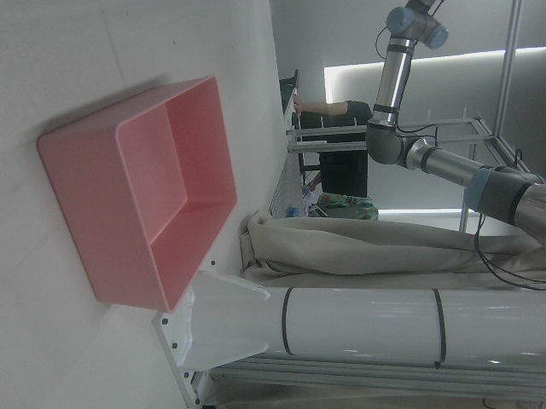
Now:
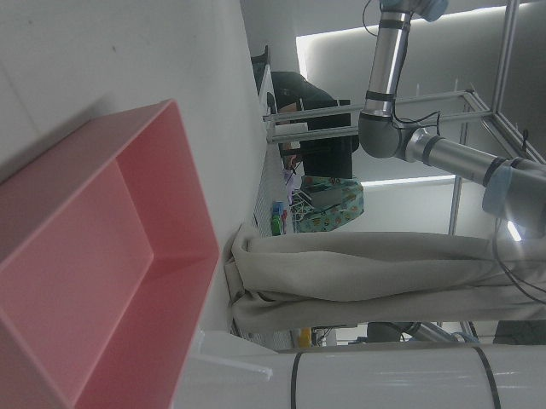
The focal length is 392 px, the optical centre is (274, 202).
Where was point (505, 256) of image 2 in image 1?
[485, 249]
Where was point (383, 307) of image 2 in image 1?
[373, 282]
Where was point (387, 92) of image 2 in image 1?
[392, 105]
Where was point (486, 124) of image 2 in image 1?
[488, 147]
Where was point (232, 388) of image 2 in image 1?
[237, 304]
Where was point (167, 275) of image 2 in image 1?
[196, 211]
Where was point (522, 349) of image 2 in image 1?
[470, 293]
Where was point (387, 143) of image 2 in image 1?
[390, 150]
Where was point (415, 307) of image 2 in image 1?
[401, 284]
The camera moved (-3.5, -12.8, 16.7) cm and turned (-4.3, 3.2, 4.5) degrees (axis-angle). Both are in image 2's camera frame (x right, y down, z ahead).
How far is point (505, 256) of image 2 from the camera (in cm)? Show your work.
In image 1: (485, 249)
Lens distortion: small
With the camera's turn undone = (485, 249) rotated by (4.3, -3.2, -4.5) degrees = (458, 203)
Shift in y = 203 − 256 = -53 px
Pixels from centre = 203 − 202 = 1 px
Depth = (focal length × move down − pixels from centre × move ahead) ÷ shift = (392 × (-12.8) − 1 × 16.7) ÷ (-53) = (-5017.6 − 16.7) ÷ (-53) = -5034.3 ÷ (-53) = 95.0 cm
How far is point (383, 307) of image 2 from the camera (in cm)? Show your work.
In image 1: (373, 282)
Lens distortion: small
With the camera's turn undone = (373, 282) rotated by (4.3, -3.2, -4.5) degrees = (354, 244)
Shift in y = 244 − 307 = -63 px
Pixels from centre = 244 − 202 = 42 px
Depth = (focal length × move down − pixels from centre × move ahead) ÷ shift = (392 × (-12.8) − 42 × 16.7) ÷ (-63) = (-5017.6 − 701.4) ÷ (-63) = -5719 ÷ (-63) = 90.8 cm
